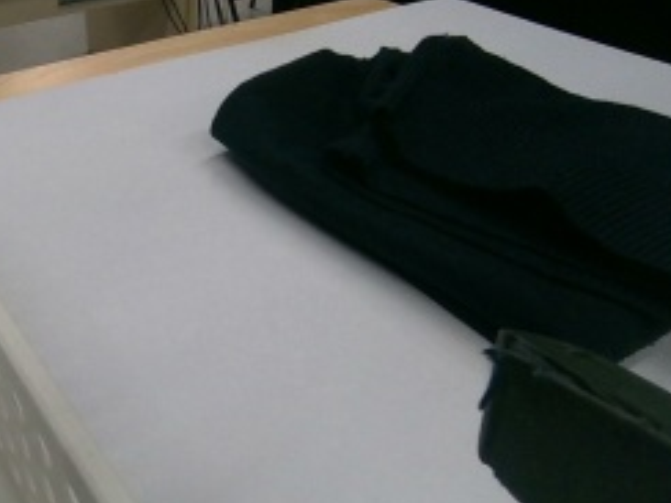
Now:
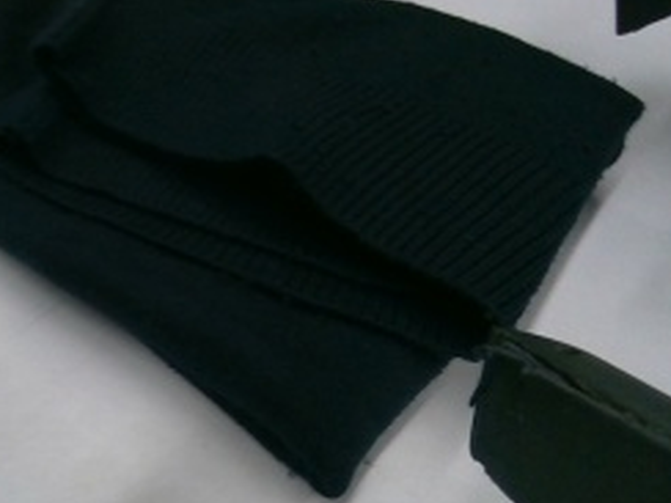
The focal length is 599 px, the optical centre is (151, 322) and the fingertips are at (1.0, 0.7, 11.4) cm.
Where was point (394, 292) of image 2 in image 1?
[623, 282]
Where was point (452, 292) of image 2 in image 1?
out of view
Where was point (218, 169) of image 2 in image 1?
[488, 196]
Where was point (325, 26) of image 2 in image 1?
[568, 116]
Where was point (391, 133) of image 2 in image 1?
[622, 185]
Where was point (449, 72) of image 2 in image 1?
[667, 152]
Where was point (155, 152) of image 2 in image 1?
[439, 183]
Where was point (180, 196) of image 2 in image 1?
[457, 212]
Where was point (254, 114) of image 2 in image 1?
[516, 165]
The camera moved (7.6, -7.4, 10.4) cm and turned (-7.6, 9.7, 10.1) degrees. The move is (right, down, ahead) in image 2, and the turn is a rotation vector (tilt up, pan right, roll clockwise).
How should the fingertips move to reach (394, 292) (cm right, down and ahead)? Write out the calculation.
Match in image 1: (623, 282)
Lens distortion: small
Without the rotation = (623, 282) rotated by (7.6, -9.7, -10.1) degrees = (467, 142)
Disparity in y = 142 − 292 = -150 px
Pixels from centre = 142 − 322 = -180 px
Depth = (focal length × move down − pixels from centre × move ahead) ÷ disparity = (599 × (-7.4) − (-180) × 10.4) ÷ (-150) = (-4432.6 − (-1872)) ÷ (-150) = -2560.6 ÷ (-150) = 17.1 cm
Right of the camera = (x − centre x) × depth ÷ focal length = (394 − 151) × 17.1 ÷ 599 = 6.9 cm
Down from the camera = (y − centre y) × depth ÷ focal length = (292 − 322) × 17.1 ÷ 599 = -0.9 cm
From the fingertips = (right, down, depth) − fingertips = (6.9, -0.9, 17.1) − (1.0, 0.7, 11.4) = (5.9, -1.6, 5.7) cm
Between the fingers? no
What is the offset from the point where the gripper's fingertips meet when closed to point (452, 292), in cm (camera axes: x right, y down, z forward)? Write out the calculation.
Match in image 1: out of view, so can't triangulate
Depth by eye ≈ 16.3 cm
Right of the camera = (x − centre x) × depth ÷ focal length = (452 − 151) × 16.3 ÷ 599 = 8.2 cm
Down from the camera = (y − centre y) × depth ÷ focal length = (292 − 322) × 16.3 ÷ 599 = -0.8 cm
From the fingertips = (right, down, depth) − fingertips = (8.2, -0.8, 16.3) − (1.0, 0.7, 11.4) = (7.2, -1.5, 4.9) cm
Between the fingers? no
